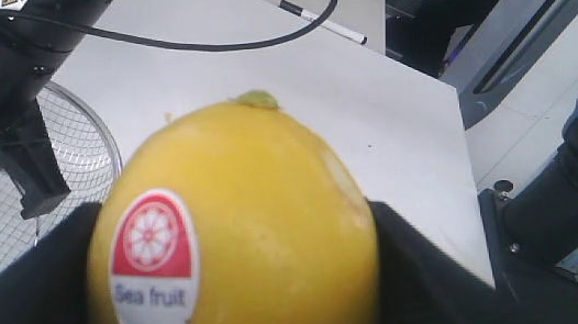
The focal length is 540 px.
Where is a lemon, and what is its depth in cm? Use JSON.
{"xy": [233, 267], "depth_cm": 8.3}
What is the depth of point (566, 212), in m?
0.455
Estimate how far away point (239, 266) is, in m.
0.083
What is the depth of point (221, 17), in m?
0.669
